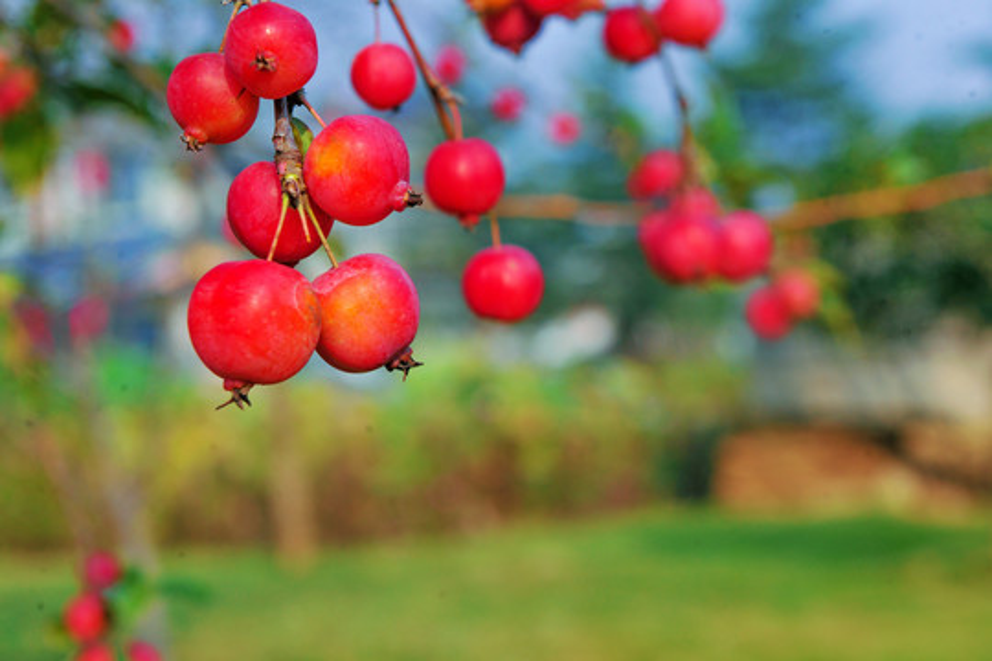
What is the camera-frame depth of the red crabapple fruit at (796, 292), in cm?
184.0
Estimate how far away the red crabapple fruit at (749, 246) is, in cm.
66.2
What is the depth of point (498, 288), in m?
0.42
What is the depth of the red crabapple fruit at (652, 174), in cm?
147.9
